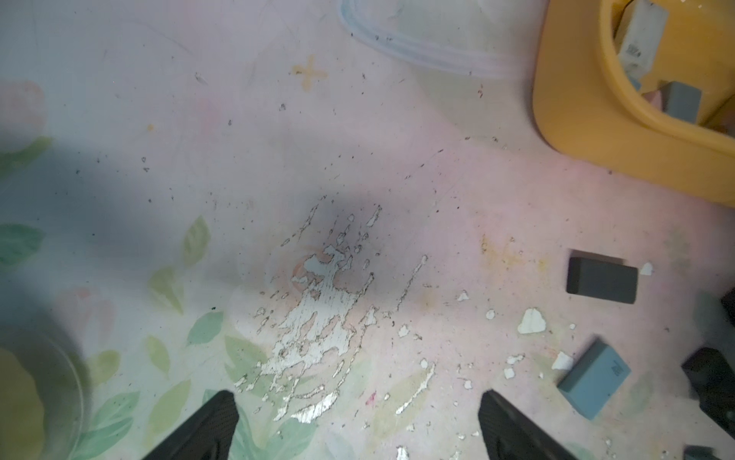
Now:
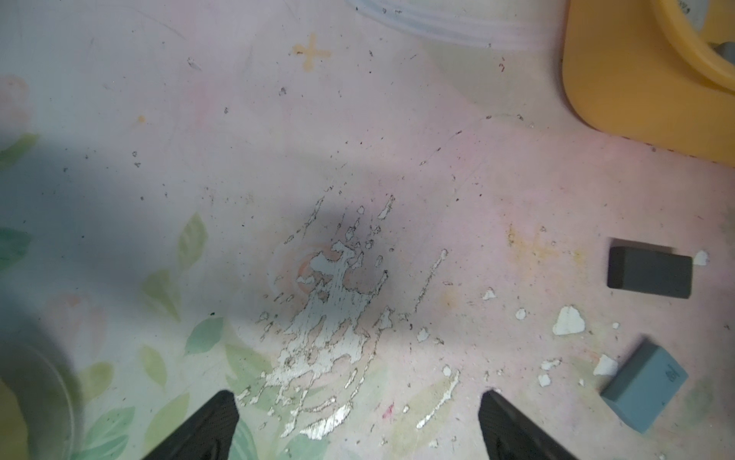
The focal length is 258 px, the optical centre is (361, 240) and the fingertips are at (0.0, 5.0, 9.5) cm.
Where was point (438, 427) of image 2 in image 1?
[414, 414]
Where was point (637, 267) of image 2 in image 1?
[591, 276]
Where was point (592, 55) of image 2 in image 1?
[555, 91]
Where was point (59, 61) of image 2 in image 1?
[73, 69]
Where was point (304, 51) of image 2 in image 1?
[302, 71]
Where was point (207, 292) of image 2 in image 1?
[209, 288]
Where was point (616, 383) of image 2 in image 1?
[571, 376]
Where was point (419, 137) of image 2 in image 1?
[405, 154]
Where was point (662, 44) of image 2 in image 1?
[607, 91]
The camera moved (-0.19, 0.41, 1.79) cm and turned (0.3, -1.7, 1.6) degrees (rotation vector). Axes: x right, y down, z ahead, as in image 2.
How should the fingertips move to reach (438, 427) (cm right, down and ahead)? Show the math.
Match in image 1: (414, 414)
Lens distortion: small
With the camera's turn undone = (414, 414) rotated by (-0.3, 1.7, -1.6) degrees = (427, 416)
Disparity in x = 427 - 438 = -11 px
Pixels from centre = 427 - 361 = 66 px
Depth = (focal length * move right - pixels from centre * move ahead) / disparity = (258 * (-0.19) - 66 * 1.79) / (-11) = (-49.02 - 118.14) / (-11) = -167.16 / (-11) = 15.2 cm
Right of the camera ≈ 4.6 cm
Down from the camera ≈ 10.3 cm
Offset = (right, down, depth) - fingertips = (4.6, 10.3, 15.2) - (0.0, 5.0, 9.5) = (4.6, 5.3, 5.7) cm
Is that point where the fingertips would close? no
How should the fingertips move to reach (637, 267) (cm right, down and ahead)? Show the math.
Match in image 1: (591, 276)
Lens distortion: small
With the camera's turn undone = (591, 276) rotated by (-0.3, 1.7, -1.6) degrees = (606, 272)
Disparity in x = 606 - 637 = -31 px
Pixels from centre = 606 - 361 = 245 px
Depth = (focal length * move right - pixels from centre * move ahead) / disparity = (258 * (-0.19) - 245 * 1.79) / (-31) = (-49.02 - 438.55) / (-31) = -487.57 / (-31) = 15.7 cm
Right of the camera ≈ 16.9 cm
Down from the camera ≈ 1.5 cm
Offset = (right, down, depth) - fingertips = (16.9, 1.5, 15.7) - (0.0, 5.0, 9.5) = (16.9, -3.5, 6.2) cm
Is that point where the fingertips would close? no
